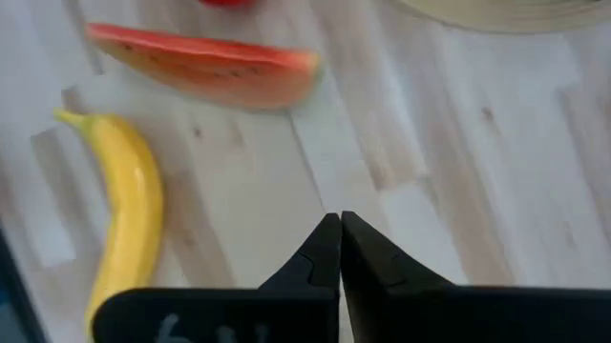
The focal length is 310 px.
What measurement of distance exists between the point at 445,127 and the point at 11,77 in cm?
37.2

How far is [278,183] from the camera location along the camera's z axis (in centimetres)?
25.4

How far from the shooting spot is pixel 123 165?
23.1 centimetres

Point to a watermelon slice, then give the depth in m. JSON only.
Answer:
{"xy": [206, 70], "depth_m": 0.204}

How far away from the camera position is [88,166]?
0.878 ft

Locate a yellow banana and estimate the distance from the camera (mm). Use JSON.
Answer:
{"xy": [126, 206], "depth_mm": 230}

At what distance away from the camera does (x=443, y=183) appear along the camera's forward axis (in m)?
0.243

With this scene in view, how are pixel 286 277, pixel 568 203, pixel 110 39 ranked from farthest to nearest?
pixel 568 203 → pixel 110 39 → pixel 286 277

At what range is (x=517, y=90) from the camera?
0.773 ft

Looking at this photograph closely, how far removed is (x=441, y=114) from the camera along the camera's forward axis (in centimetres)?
24.1

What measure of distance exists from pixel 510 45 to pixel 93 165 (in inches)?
13.97

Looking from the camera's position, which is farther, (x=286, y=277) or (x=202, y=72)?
(x=202, y=72)

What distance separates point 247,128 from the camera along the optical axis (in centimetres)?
25.5

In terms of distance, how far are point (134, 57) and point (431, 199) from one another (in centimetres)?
24.0

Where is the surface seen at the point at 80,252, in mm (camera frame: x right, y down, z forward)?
(-200, 71, 271)

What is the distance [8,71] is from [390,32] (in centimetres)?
33.1

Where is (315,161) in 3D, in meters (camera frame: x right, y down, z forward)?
(0.006, -0.009, 0.251)

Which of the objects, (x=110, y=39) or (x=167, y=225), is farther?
(x=167, y=225)

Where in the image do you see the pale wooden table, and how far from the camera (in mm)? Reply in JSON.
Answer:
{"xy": [458, 191], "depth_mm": 242}

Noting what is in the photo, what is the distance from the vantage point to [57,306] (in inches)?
10.81
